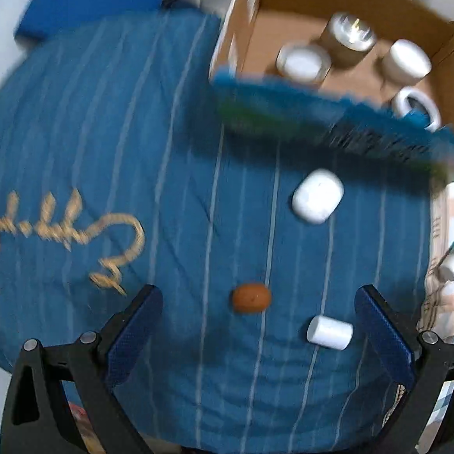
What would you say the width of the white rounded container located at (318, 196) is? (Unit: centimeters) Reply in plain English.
Measured across, the white rounded container located at (318, 196) comes to 6.3cm.
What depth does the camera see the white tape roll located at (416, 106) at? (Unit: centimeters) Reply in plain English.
Along the camera's viewing axis, the white tape roll located at (416, 106) is 24.1cm out.
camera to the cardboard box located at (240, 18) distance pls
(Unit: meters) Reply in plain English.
Along the camera's viewing axis, the cardboard box located at (240, 18) is 0.209m out.
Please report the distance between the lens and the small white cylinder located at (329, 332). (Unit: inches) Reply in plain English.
The estimated depth of the small white cylinder located at (329, 332) from the camera is 9.2in.
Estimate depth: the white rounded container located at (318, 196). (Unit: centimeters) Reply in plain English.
Along the camera's viewing axis, the white rounded container located at (318, 196) is 25.4cm out.
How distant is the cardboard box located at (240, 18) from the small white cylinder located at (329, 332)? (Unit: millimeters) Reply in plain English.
From the small white cylinder located at (329, 332) to the cardboard box located at (240, 18) it is 374mm.
